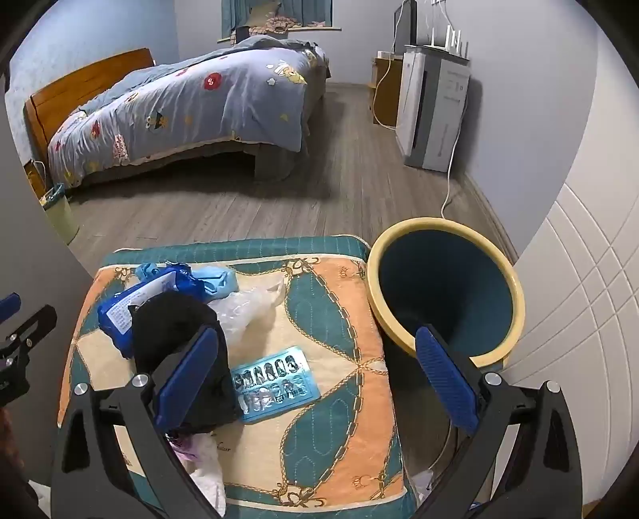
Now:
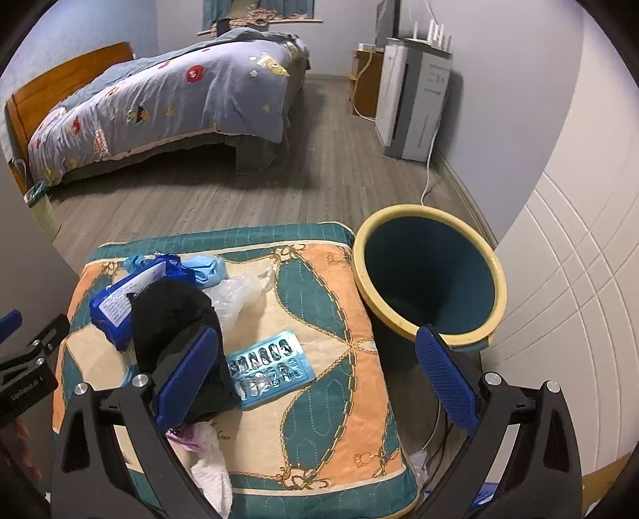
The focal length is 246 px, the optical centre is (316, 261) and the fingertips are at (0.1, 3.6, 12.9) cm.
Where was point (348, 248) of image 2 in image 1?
[363, 262]
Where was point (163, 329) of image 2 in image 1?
[166, 341]
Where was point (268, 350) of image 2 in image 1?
[274, 366]
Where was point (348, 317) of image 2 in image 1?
[358, 336]
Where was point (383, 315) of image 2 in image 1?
[393, 333]
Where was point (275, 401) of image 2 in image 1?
[278, 417]
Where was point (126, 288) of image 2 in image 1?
[134, 296]
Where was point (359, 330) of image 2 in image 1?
[369, 349]
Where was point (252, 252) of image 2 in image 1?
[263, 264]
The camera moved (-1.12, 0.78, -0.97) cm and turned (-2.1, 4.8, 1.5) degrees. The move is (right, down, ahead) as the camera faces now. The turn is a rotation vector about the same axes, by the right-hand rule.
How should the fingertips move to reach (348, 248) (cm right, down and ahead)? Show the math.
In image 1: (363, 262)
Lens distortion: small
Without the rotation = (363, 262) rotated by (2.1, -4.8, -1.5) degrees = (342, 252)
Shift in x = 342 - 348 = -6 px, too small to triangulate
Depth ~ 37.6 cm
Right of the camera ~ 5.0 cm
Down from the camera ~ -2.1 cm
From the fingertips = (right, down, depth) - fingertips = (5.0, -2.1, 37.6) - (0.1, 3.6, 12.9) = (4.9, -5.7, 24.7) cm
Would the fingertips close on that exact spot? no
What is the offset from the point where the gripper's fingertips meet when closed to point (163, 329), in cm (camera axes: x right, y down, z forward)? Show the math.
In image 1: (166, 341)
Lens distortion: too large to triangulate
Depth ~ 16.8 cm
Right of the camera ~ -12.5 cm
Down from the camera ~ 5.6 cm
From the fingertips = (right, down, depth) - fingertips = (-12.5, 5.6, 16.8) - (0.1, 3.6, 12.9) = (-12.6, 2.0, 3.9) cm
Would the fingertips close on that exact spot? no
